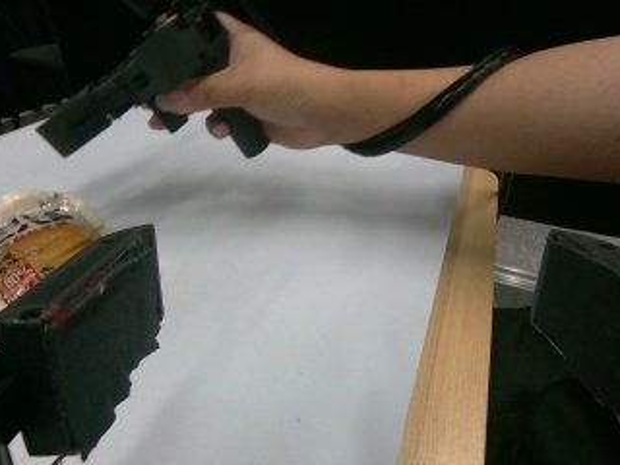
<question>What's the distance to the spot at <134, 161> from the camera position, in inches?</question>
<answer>Approximately 17.2 in</answer>
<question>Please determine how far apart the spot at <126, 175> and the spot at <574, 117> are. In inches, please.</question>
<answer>Approximately 14.8 in</answer>
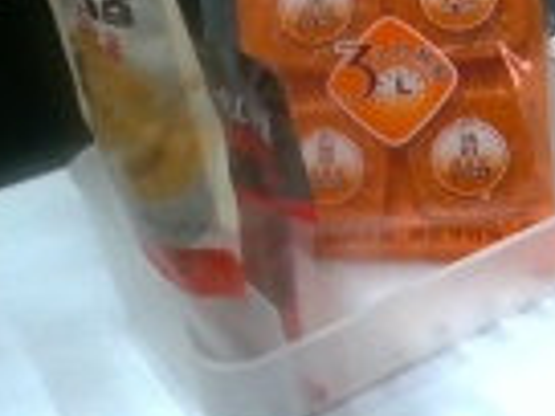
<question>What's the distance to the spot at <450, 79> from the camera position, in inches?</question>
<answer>Approximately 17.1 in</answer>
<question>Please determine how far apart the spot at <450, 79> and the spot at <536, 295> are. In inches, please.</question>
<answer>Approximately 4.3 in</answer>
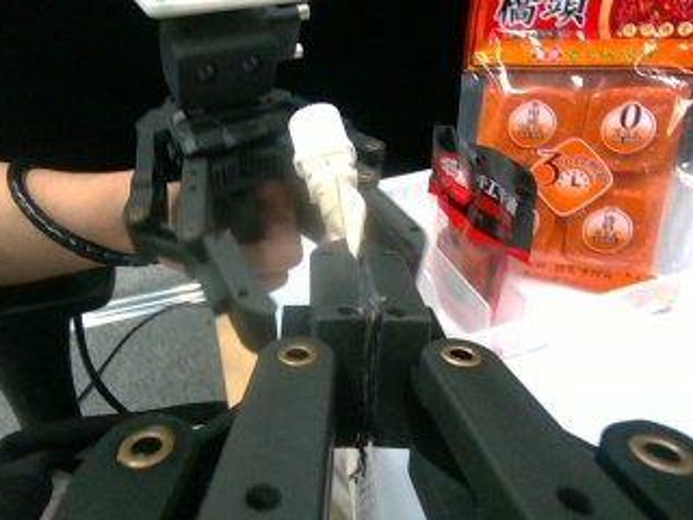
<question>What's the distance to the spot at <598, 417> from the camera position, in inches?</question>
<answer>Approximately 13.1 in</answer>
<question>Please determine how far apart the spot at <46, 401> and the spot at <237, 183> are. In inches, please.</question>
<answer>Approximately 18.2 in</answer>
